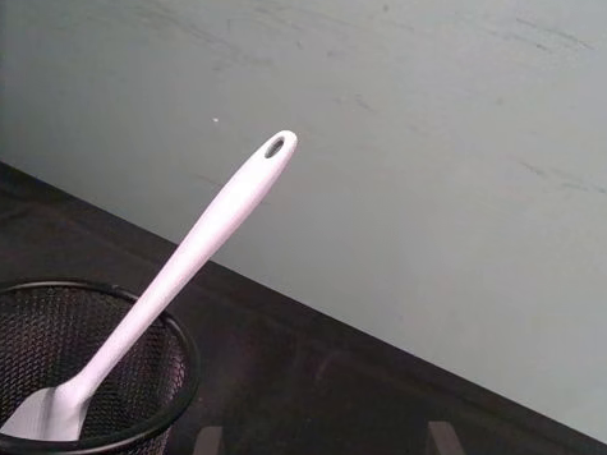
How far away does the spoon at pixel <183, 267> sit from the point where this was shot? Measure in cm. Around 19.4 centimeters.
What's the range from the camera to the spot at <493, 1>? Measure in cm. The depth is 59.5 centimeters.
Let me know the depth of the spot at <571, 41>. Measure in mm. Close to 586 millimeters.
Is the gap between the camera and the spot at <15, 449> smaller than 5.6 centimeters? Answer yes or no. no
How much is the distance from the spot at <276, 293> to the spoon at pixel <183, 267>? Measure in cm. Estimated: 23.7 centimeters.
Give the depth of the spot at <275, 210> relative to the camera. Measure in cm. Depth: 74.9 centimeters.
